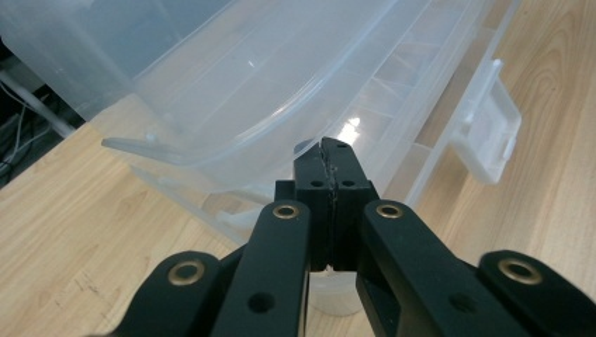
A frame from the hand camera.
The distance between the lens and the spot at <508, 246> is 22.6 centimetres.
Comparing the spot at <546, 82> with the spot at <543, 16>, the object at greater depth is the spot at <543, 16>.
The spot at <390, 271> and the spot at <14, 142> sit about 203.0 centimetres from each other.
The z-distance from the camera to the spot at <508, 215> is 23.9 centimetres.
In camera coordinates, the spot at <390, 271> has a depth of 6.4 centimetres.
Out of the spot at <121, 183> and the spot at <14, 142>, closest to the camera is the spot at <121, 183>.
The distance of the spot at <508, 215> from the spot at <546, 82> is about 17.1 centimetres.
